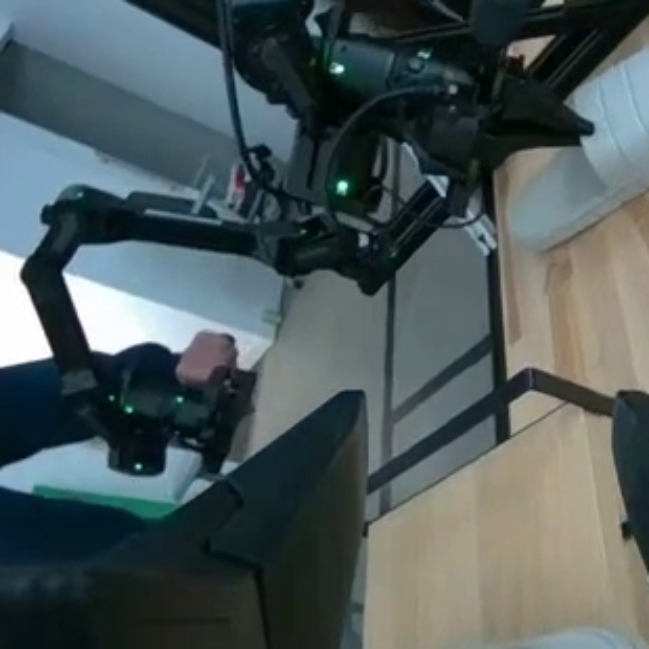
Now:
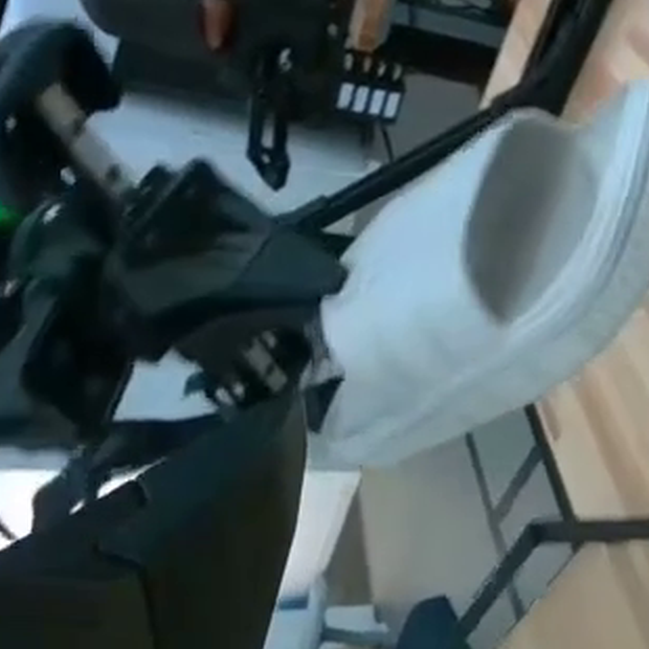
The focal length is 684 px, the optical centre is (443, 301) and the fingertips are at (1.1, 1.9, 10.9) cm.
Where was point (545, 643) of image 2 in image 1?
[486, 486]
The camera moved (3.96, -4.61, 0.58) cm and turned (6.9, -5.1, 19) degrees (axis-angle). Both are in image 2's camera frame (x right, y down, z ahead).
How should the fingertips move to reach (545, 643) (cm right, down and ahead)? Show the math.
In image 1: (486, 486)
Lens distortion: small
Corrected for the turn = (486, 486) rotated by (-6.9, 5.1, -19) degrees = (625, 543)
Parallax in y = 543 - 643 = -100 px
Pixels from centre = 543 - 301 = 242 px
Depth = (focal length · move down - pixels from centre · move ahead) / parallax = (684 · (-4.61) - 242 · 0.58) / (-100) = (-3153.24 - 140.36) / (-100) = -3293.6 / (-100) = 32.9 cm
Right of the camera ≈ 5.0 cm
Down from the camera ≈ 16.6 cm
Offset = (right, down, depth) - fingertips = (5.0, 16.6, 32.9) - (1.1, 1.9, 10.9) = (3.9, 14.7, 22.0) cm
If I closed now, would that point be between the fingertips? no
